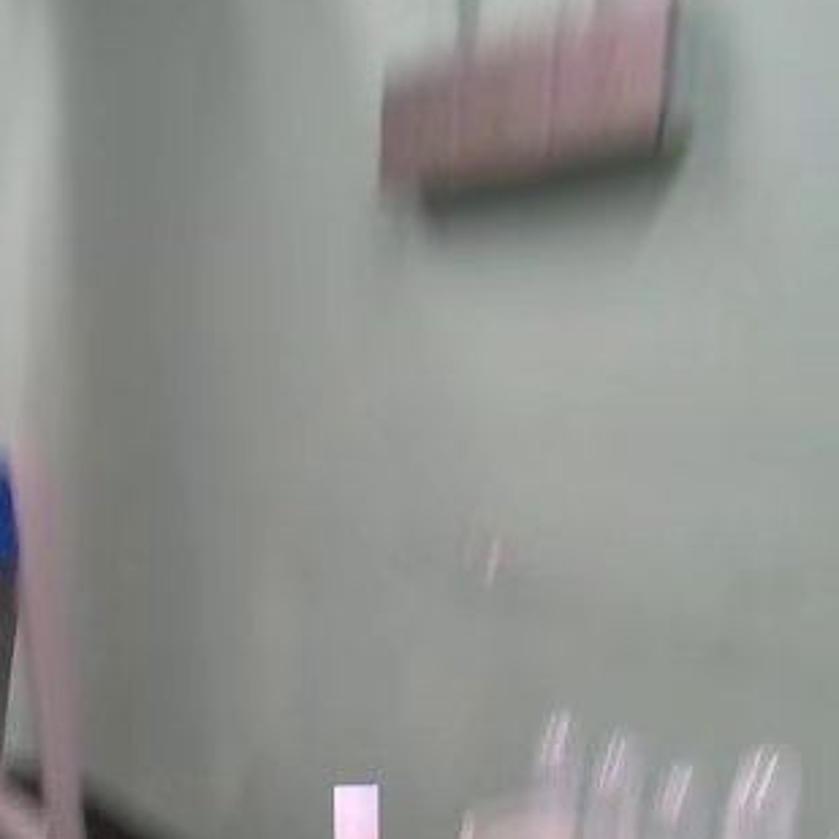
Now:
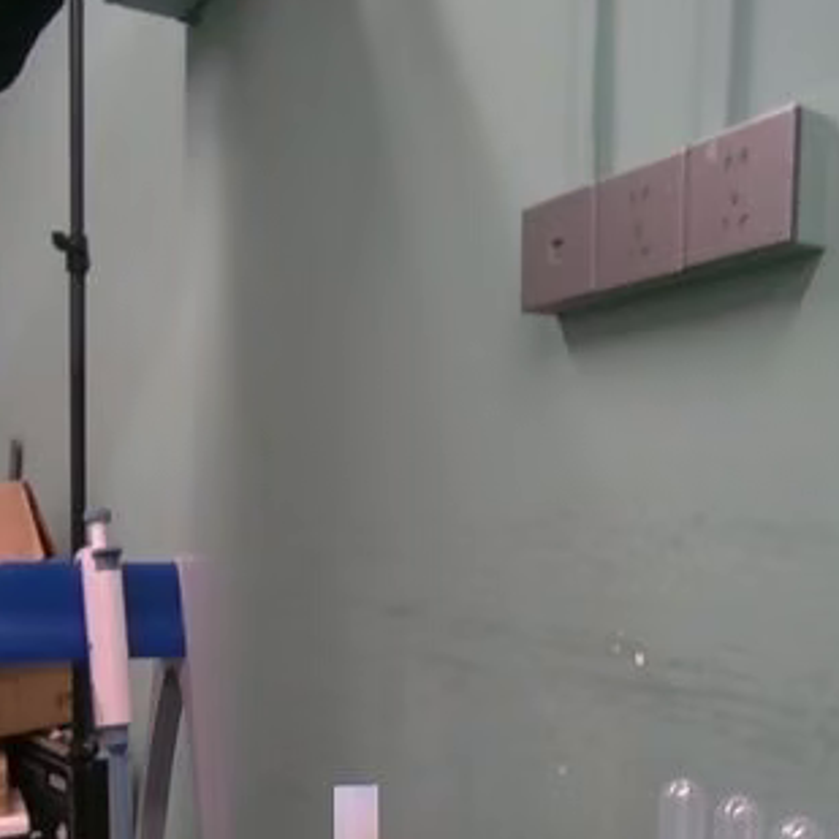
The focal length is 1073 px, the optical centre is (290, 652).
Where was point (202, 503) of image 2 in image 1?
[38, 387]
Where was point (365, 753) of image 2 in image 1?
[211, 655]
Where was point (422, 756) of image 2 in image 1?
[269, 659]
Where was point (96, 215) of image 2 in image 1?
out of view
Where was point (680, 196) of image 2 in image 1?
[549, 81]
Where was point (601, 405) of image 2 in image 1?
[459, 302]
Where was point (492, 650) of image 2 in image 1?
[343, 553]
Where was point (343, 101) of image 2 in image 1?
out of view
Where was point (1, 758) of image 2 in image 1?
out of view
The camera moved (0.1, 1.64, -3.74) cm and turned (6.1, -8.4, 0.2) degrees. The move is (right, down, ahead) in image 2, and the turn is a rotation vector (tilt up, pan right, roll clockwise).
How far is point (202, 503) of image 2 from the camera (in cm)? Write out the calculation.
In image 1: (38, 387)
Lens distortion: small
Without the rotation = (38, 387) rotated by (-6.1, 8.4, -0.2) degrees = (202, 511)
Shift in y = 511 - 503 = 8 px, too small to triangulate
Depth by eye: about 159.4 cm
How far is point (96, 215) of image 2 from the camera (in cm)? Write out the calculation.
In image 1: out of view, so can't triangulate
Depth by eye: about 194.0 cm
